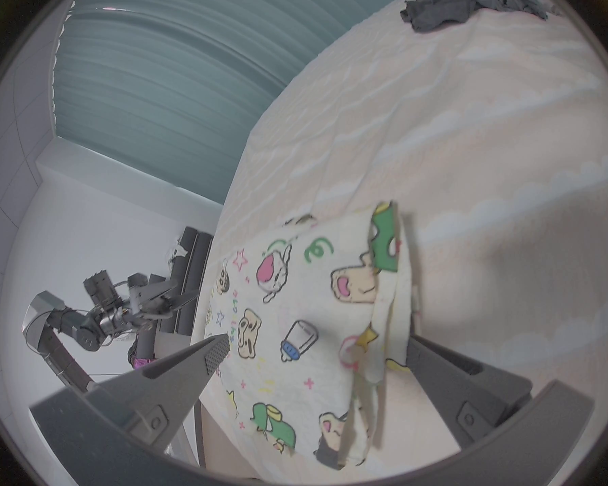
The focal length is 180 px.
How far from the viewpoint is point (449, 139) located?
9.3 cm

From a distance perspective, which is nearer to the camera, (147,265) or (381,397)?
(381,397)

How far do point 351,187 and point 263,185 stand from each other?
0.267 metres

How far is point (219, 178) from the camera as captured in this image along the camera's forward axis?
1.882m

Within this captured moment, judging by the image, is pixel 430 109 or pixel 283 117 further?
pixel 283 117

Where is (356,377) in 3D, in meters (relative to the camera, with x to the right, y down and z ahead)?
(0.030, 0.077, 0.083)

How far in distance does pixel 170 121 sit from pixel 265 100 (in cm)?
90.8

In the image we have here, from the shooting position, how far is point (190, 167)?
166.0 cm

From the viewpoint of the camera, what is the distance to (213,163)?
1.677 meters

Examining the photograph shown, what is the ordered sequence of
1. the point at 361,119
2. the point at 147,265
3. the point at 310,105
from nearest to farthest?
the point at 361,119 < the point at 310,105 < the point at 147,265

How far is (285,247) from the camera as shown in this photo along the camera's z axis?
13.4 centimetres

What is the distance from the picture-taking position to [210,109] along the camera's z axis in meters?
1.160

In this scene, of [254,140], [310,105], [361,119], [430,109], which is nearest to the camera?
[430,109]

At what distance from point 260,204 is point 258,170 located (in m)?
0.178

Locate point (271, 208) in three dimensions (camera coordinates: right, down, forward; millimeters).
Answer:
(-54, -58, 293)

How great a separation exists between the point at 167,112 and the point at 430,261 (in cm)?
198.6

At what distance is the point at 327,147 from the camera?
0.222 m

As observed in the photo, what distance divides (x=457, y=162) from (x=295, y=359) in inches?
7.05

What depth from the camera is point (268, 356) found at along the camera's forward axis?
0.422 feet

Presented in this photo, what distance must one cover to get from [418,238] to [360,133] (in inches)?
5.64

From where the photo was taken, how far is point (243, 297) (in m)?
0.173

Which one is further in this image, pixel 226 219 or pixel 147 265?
pixel 147 265

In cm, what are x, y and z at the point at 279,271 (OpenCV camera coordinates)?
(-1.9, 2.3, 13.7)
